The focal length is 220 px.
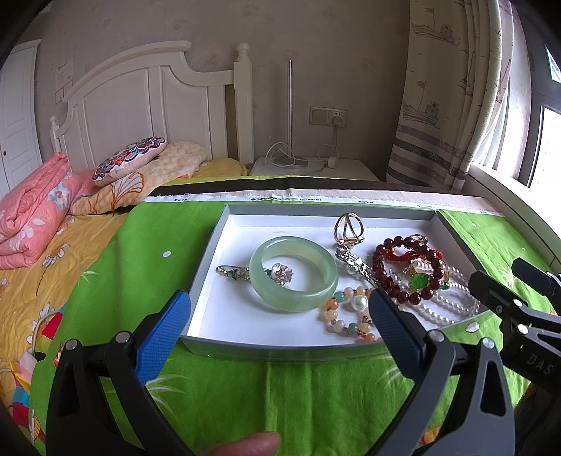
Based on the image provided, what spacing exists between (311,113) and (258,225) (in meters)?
0.841

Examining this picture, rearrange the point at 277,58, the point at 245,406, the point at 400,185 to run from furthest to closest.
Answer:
the point at 277,58 > the point at 400,185 > the point at 245,406

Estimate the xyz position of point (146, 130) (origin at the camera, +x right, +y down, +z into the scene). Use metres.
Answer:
(-0.695, -0.525, 0.879)

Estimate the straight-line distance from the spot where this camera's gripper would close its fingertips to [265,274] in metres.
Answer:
0.040

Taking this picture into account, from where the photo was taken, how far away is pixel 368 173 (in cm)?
84.5

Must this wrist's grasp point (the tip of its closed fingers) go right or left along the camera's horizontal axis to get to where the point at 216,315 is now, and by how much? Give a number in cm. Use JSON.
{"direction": "left", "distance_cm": 5.2}

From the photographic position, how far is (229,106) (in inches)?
33.36

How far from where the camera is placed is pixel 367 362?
0.427ft

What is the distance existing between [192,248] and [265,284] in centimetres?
11.8

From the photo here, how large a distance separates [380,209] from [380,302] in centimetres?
19.2

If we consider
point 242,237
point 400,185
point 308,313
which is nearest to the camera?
point 308,313

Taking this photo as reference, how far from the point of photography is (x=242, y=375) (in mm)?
126

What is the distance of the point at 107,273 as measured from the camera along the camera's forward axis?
0.628ft

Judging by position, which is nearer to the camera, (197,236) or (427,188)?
(197,236)

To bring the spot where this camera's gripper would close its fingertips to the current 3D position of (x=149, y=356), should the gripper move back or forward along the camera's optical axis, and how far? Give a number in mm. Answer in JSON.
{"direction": "back", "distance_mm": 71}

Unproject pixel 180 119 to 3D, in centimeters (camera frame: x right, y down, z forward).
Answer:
(-48.0, -53.7, 86.3)

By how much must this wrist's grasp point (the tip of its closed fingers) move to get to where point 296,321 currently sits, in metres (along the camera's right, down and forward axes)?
(0.013, 0.038, 0.031)

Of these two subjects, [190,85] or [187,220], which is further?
[190,85]

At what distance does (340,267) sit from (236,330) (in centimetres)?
11.7

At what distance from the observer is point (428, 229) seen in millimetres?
257

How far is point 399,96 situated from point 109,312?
1.226 m

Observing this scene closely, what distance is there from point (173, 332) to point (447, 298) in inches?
9.38

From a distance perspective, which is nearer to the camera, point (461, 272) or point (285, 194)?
point (461, 272)

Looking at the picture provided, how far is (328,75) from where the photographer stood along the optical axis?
0.771 meters

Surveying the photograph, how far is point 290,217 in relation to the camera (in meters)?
0.262

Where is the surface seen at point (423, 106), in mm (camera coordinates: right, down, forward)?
(515, -445, 551)

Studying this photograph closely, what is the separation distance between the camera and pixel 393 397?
0.103 m
